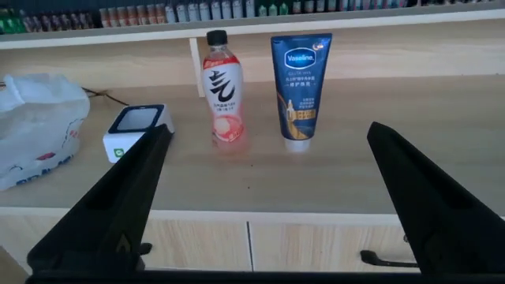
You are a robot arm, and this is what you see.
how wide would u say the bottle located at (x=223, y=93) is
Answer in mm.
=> 55 millimetres
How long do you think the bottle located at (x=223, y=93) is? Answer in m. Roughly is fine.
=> 0.17 metres
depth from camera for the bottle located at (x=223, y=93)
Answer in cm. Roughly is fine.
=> 38 centimetres
